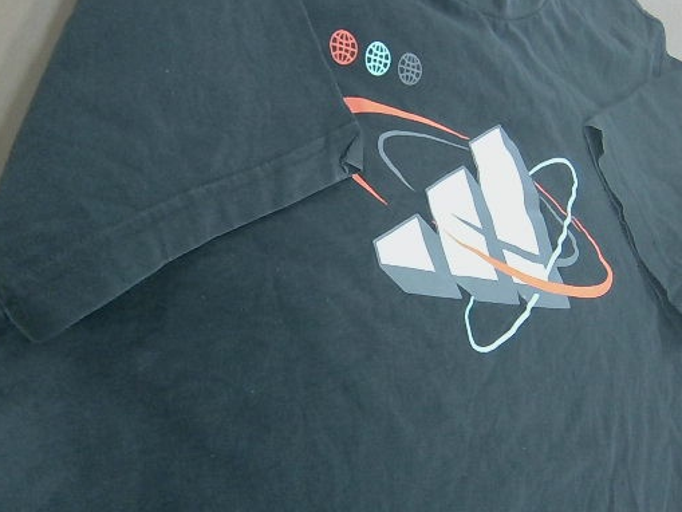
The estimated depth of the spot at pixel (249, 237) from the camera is 11.1 inches.
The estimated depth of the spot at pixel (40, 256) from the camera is 8.5 inches.
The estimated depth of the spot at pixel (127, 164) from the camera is 9.6 inches.
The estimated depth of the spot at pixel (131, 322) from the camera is 9.6 inches.
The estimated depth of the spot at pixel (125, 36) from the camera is 9.9 inches.
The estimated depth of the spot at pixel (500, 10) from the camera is 16.2 inches.
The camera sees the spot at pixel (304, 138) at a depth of 12.0 inches.
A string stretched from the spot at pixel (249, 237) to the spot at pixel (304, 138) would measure 2.4 inches.
